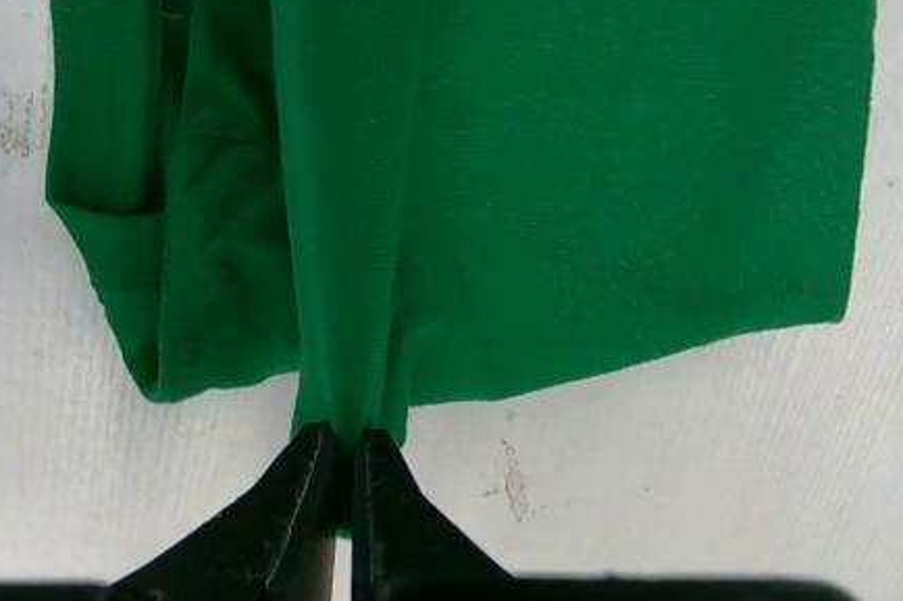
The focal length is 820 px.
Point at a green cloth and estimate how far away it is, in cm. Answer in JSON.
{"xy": [462, 119], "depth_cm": 19.8}
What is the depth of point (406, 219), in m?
0.201
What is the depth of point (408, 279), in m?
0.204
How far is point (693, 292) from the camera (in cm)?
22.5
